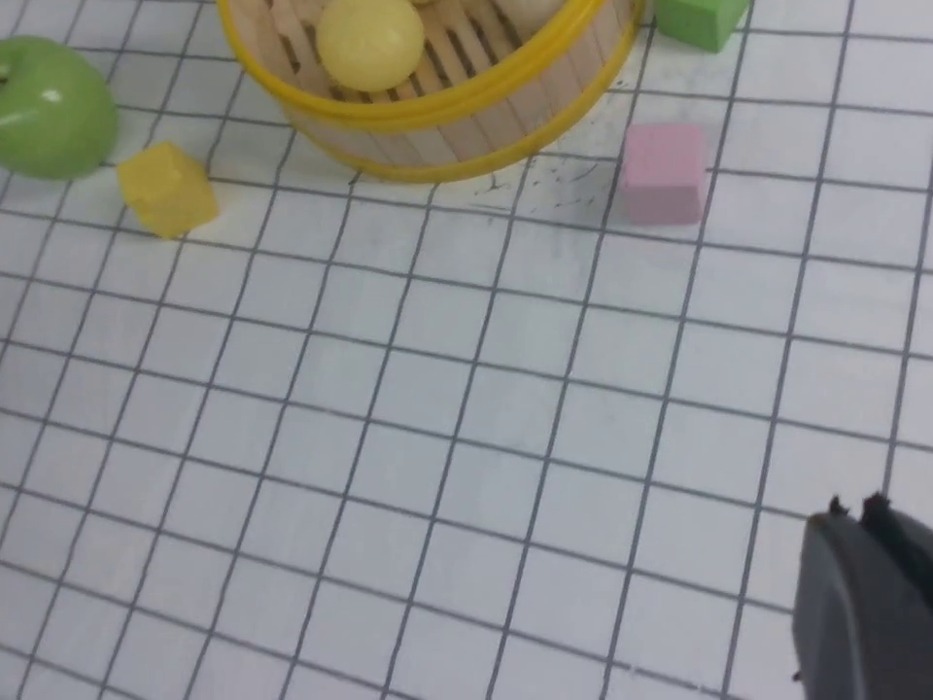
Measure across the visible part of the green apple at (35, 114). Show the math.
Real span ~ 7.8 cm
Opposite edges: (13, 170), (63, 45)
Span in pixels = sqrt((63 - 13)**2 + (170 - 45)**2) = 135 px
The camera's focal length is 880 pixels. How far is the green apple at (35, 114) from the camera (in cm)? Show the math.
Distance = focal length * real span / span in pixels = 880 * 7.8 / 135 = 50.8 cm
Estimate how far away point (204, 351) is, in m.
0.496
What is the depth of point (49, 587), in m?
0.480
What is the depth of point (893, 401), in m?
0.378
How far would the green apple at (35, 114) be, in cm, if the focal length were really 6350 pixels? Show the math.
Distance = focal length * real span / span in pixels = 6350 * 7.8 / 135 = 366.9 cm
